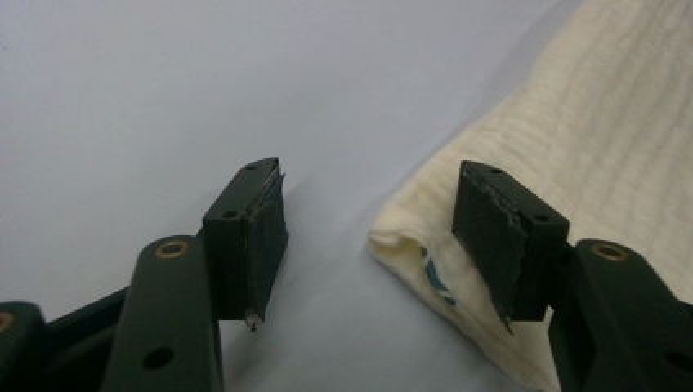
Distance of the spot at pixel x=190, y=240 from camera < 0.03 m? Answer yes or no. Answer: no
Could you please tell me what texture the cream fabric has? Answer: It has a crinkled, slightly ridged texture.
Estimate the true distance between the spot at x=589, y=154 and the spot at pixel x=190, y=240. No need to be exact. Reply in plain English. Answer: 0.12 m or so.
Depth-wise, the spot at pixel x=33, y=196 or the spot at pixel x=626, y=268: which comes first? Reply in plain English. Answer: The closer one is the spot at pixel x=626, y=268.
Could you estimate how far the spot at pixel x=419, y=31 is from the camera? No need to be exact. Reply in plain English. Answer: It's about 0.16 m away.
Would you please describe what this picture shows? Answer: A black two-fingered gripper is open above a pale surface, with one finger over the corner of a cream-coloured cloth.
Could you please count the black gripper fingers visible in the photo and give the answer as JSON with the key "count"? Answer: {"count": 2}
